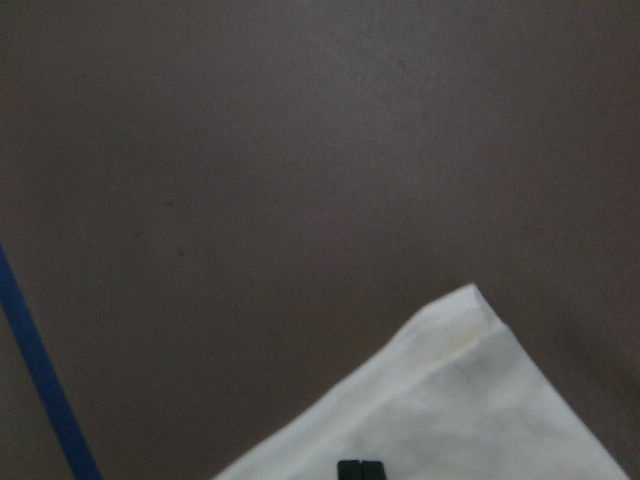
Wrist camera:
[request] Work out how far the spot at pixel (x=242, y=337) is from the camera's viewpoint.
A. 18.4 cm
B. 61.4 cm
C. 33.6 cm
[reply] A
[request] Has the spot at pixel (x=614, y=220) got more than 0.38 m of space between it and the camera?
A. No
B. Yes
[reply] A
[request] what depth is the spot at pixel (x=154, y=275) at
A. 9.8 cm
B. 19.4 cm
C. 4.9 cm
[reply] B
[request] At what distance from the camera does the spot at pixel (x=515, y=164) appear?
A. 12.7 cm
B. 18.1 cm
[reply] B
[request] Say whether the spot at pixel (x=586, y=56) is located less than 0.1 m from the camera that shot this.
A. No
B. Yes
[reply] A
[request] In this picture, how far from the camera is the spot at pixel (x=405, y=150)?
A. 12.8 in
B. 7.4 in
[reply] B
